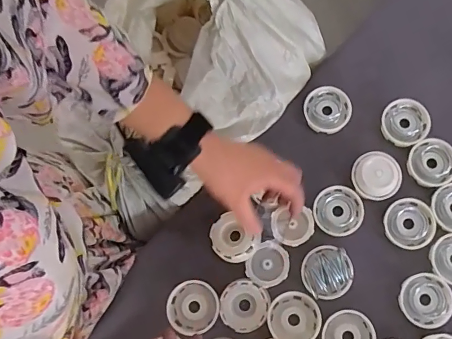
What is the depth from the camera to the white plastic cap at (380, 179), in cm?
56.5
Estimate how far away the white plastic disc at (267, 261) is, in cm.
54.3
